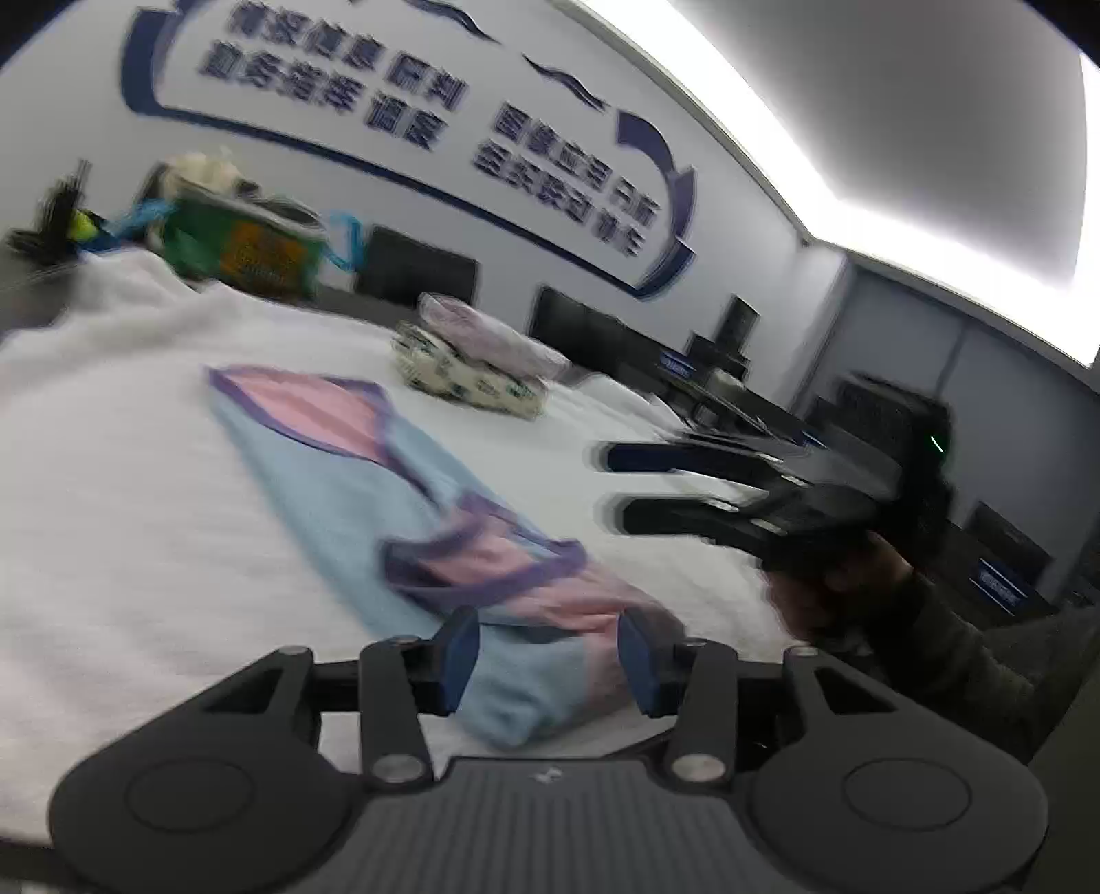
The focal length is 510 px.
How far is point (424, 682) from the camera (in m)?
0.099
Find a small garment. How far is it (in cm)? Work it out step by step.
Location: (487, 340)
Opposite edges: (480, 360), (500, 321)
Apparent size = √((500 − 480)² + (360 − 321)²) = 44 px
Physical size ≈ 5.0 cm
Distance from the camera = focal length × physical size ÷ apparent size = 510 × 5.0 ÷ 44 = 58.0 cm
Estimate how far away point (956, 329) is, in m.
3.184
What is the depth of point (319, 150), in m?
1.921
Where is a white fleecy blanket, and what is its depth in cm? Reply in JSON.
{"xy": [150, 572], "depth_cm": 16.2}
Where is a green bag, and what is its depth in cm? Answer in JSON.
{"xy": [265, 246], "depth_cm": 61.6}
